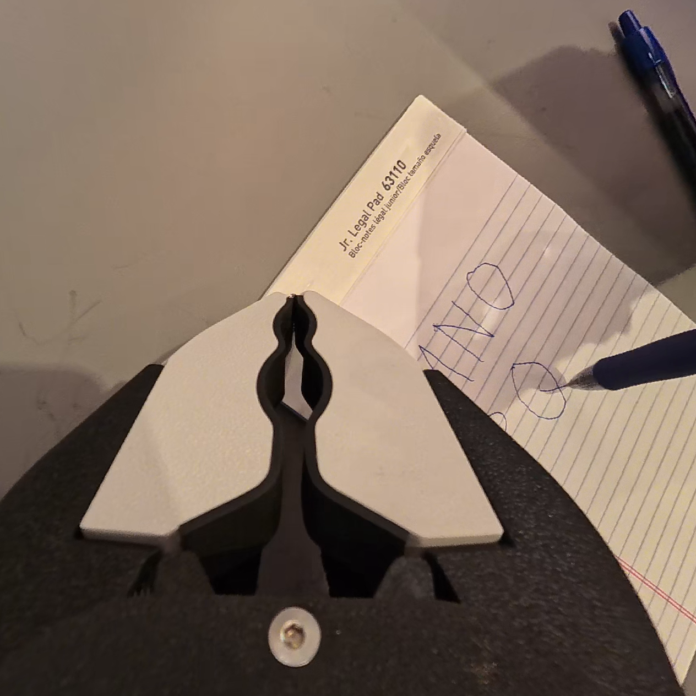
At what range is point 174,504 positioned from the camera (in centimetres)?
6.6

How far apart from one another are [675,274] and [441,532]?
0.638ft

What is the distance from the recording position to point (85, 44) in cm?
13.6

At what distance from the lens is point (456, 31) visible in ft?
0.60

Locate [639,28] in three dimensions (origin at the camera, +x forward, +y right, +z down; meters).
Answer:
(0.205, 0.126, -0.142)

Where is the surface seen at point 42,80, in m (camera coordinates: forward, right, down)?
(0.130, -0.101, -0.088)

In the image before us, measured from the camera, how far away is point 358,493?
2.81 inches

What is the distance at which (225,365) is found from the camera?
3.70 inches

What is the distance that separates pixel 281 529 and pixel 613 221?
182mm

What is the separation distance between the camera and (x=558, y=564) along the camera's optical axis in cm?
6.6

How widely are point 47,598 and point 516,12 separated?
0.828ft

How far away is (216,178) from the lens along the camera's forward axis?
146 mm

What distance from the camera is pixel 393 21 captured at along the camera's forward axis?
175 millimetres

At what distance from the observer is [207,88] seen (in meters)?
0.15

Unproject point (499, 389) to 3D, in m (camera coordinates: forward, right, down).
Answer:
(0.173, 0.054, 0.015)
